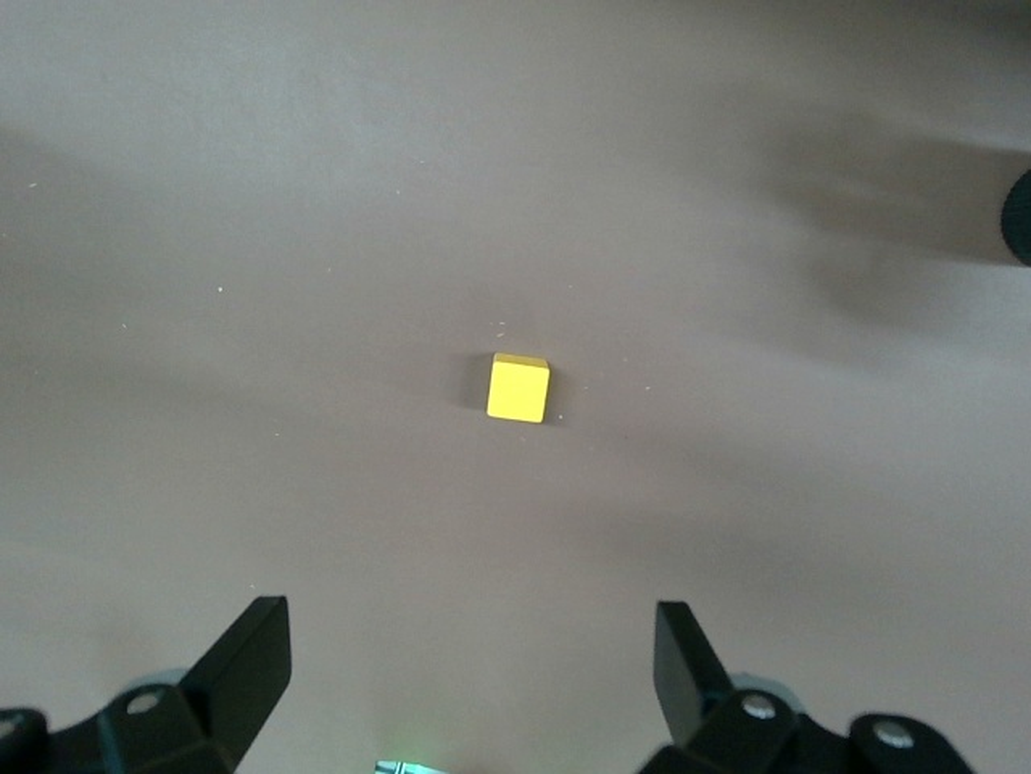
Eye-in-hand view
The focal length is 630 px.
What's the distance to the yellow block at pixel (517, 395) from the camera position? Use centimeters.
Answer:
It's 54.5cm away.
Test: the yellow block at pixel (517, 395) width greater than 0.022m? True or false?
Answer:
true
